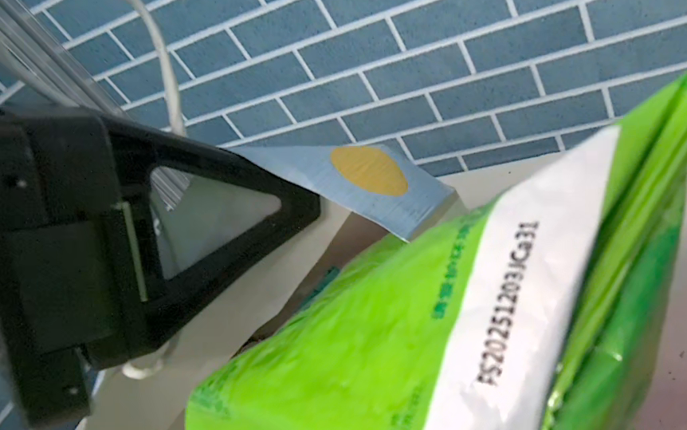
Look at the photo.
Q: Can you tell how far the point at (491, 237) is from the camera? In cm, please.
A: 8.1 centimeters
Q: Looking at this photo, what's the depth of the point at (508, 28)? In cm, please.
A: 51.6 centimeters
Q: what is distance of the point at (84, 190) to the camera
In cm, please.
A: 15.2 centimeters
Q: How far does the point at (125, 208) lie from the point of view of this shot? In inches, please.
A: 6.4 inches
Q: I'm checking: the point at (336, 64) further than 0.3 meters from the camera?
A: yep
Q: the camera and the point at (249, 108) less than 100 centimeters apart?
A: yep
